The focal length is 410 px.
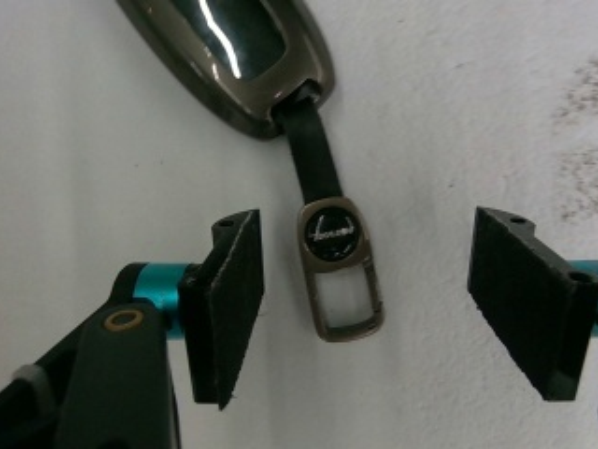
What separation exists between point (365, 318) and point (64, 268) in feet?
0.306

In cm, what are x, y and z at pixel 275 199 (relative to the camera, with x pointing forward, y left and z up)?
(12.7, 0.7, 0.8)

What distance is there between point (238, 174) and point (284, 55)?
0.123ft

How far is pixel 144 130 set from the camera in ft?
0.414

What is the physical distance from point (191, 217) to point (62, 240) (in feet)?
0.129

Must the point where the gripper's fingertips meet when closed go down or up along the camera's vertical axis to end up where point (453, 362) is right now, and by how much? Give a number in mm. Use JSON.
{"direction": "down", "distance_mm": 38}

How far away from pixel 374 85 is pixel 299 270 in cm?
6.2

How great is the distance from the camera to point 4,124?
0.127 m

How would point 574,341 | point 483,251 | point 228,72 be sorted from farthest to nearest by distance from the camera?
point 228,72
point 483,251
point 574,341

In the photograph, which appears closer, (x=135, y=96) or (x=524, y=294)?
(x=524, y=294)

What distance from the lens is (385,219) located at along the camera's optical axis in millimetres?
126

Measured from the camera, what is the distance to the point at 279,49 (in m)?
0.113

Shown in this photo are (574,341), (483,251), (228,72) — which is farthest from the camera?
(228,72)

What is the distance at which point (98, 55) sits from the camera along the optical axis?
0.126 m

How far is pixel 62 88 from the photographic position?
0.126 m

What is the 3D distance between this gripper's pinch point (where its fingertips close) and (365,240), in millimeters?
9

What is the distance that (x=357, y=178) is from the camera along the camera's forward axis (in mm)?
126

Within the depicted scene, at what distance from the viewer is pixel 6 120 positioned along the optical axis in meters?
0.127

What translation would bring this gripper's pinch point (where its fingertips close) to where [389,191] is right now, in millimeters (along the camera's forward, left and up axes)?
(15, -12, 17)

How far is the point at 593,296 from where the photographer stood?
6.3 centimetres

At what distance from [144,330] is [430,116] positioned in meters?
0.102

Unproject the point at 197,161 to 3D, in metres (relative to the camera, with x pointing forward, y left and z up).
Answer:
(0.126, 0.031, 0.019)

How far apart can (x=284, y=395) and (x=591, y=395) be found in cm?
9.4

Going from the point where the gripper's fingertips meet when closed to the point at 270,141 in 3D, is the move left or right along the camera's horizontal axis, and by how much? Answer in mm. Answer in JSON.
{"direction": "left", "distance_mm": 25}

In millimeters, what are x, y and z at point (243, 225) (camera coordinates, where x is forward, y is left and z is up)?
(91, 12, 0)

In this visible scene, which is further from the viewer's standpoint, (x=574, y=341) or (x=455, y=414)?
(x=455, y=414)

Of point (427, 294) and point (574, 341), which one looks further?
point (427, 294)
